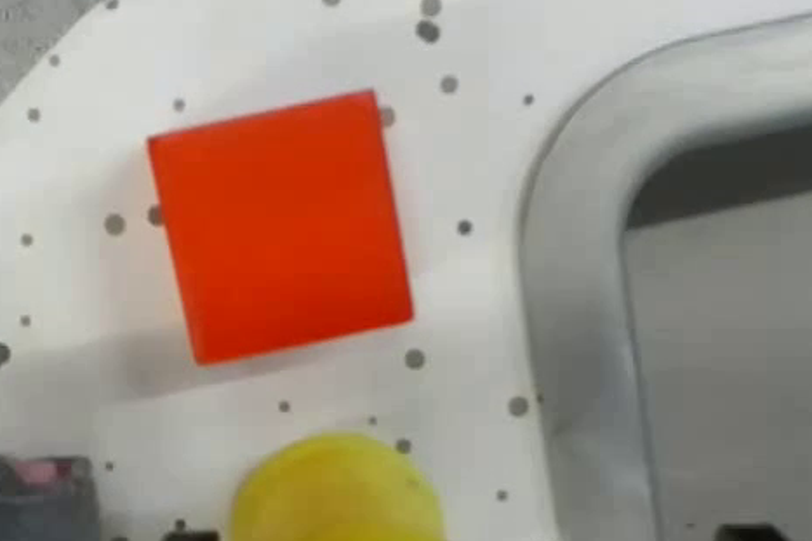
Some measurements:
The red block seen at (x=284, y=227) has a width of 28mm.
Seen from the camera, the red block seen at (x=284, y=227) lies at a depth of 158mm.
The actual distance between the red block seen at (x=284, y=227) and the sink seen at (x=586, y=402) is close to 59mm.
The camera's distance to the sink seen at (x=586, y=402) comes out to 189mm.
